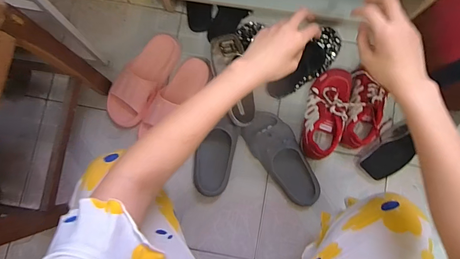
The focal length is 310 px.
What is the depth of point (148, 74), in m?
0.766
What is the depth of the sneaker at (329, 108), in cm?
77.0
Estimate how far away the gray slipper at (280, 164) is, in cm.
76.6
